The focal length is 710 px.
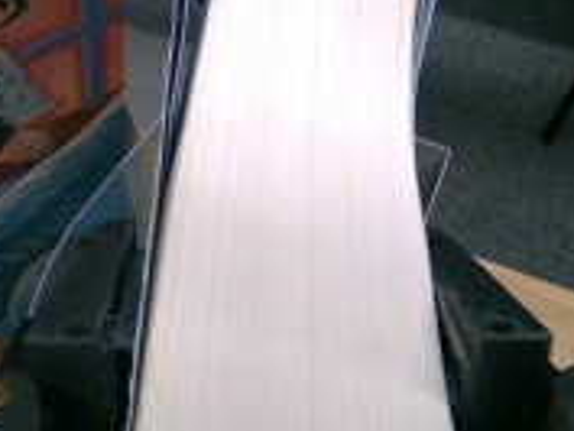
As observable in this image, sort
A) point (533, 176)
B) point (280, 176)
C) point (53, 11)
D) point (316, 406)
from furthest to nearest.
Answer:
point (533, 176) > point (53, 11) > point (280, 176) > point (316, 406)

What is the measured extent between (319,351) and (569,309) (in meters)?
0.333

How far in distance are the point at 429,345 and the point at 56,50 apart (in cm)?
14.8

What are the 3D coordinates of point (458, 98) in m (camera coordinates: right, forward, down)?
(0.344, 1.498, -0.238)

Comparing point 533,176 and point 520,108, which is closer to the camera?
point 533,176

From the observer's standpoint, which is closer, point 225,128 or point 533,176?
point 225,128

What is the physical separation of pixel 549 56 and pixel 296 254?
1.671 m

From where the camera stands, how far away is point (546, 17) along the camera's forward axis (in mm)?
1714

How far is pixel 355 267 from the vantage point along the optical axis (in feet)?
0.303

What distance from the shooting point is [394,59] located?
12.7 cm

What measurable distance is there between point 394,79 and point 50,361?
0.076 metres

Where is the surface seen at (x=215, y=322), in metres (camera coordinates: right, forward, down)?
(-0.009, 0.086, 0.013)

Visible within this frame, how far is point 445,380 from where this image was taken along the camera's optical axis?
3.38 inches

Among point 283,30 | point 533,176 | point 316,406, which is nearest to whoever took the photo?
point 316,406

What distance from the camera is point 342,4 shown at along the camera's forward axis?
0.137 meters

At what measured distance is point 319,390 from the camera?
8.2 centimetres

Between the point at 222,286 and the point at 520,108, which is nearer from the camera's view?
the point at 222,286

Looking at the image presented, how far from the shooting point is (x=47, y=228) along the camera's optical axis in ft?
0.802

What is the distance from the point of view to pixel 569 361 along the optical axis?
364mm

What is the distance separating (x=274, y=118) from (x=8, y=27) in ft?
0.333

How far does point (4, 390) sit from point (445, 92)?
150.6cm

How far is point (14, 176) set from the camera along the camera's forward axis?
21.6 cm

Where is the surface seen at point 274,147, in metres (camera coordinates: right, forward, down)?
(-0.002, 0.106, -0.010)
